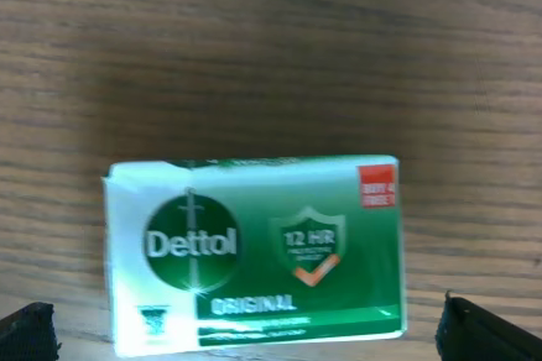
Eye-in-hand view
Along its longest axis, how long is the green-and-white Dettol soap packet? Roughly is fine. roughly 0.08 metres
Is the green-and-white Dettol soap packet more than 0.023 metres in width? yes
So how far away from us is the green-and-white Dettol soap packet in this picture? Roughly is fine. roughly 0.11 metres
